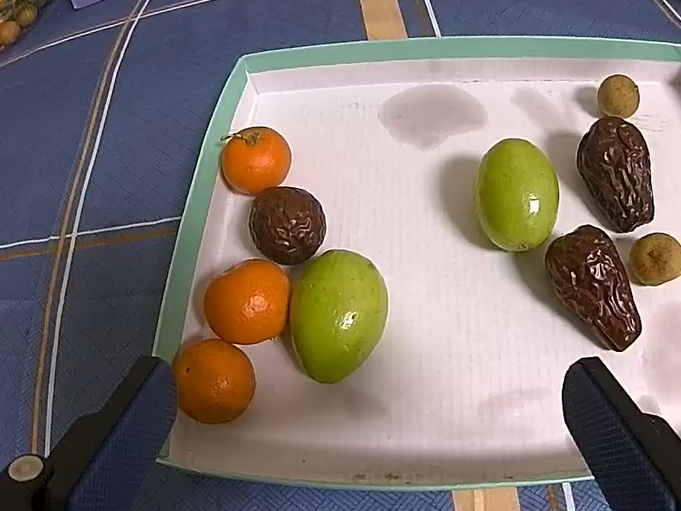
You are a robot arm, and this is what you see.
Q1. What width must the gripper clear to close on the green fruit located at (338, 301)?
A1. The green fruit located at (338, 301) is roughly 3.7 cm across.

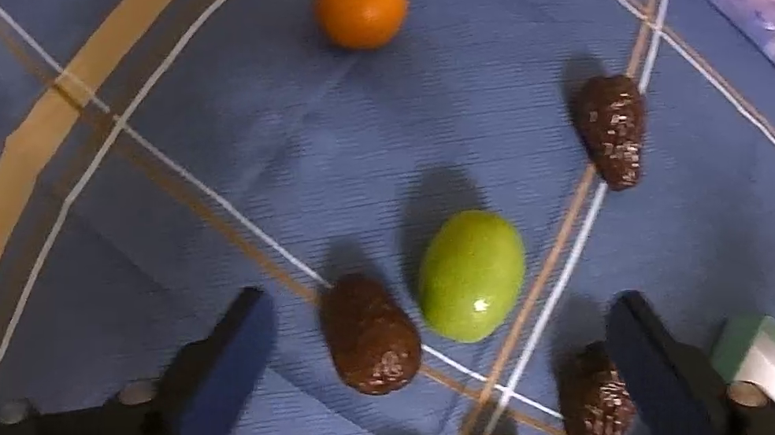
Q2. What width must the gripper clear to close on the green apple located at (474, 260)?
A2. The green apple located at (474, 260) is roughly 3.8 cm across.

